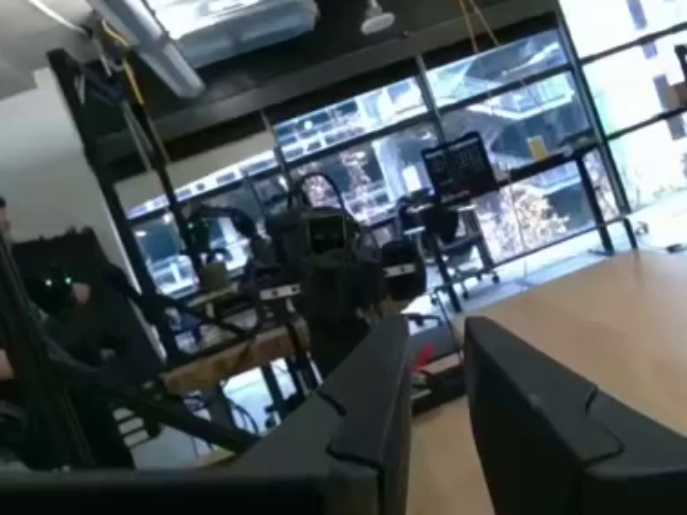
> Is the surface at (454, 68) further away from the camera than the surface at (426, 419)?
Yes
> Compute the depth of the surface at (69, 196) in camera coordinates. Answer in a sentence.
In this image, the depth of the surface at (69, 196) is roughly 4.56 m.
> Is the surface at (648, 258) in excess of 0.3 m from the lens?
Yes
